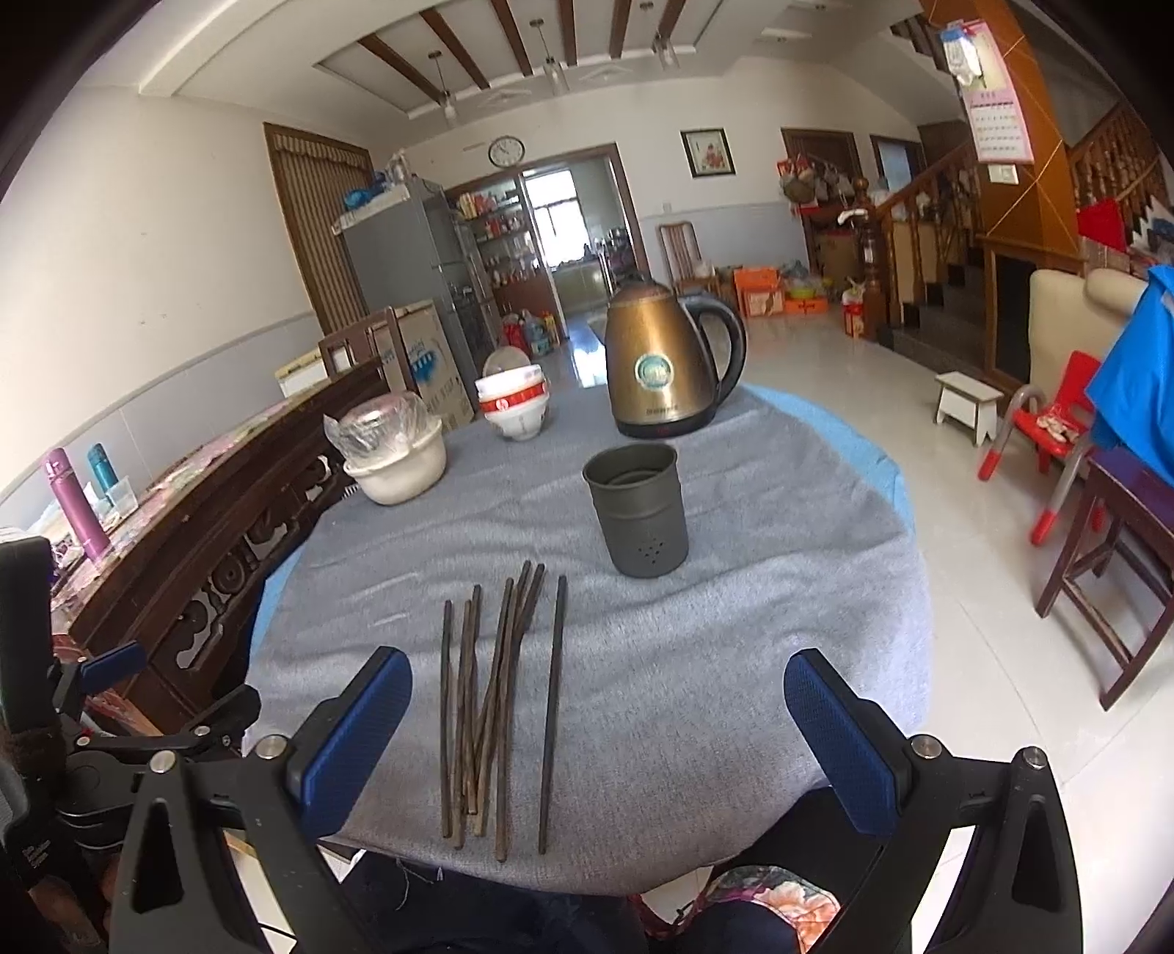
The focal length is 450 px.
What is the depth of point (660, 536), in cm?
37.5
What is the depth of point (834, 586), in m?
0.32
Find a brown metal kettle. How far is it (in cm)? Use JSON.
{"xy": [666, 389], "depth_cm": 58.3}
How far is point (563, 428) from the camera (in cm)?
74.3
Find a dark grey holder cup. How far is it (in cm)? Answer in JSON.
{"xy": [654, 544], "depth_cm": 37.7}
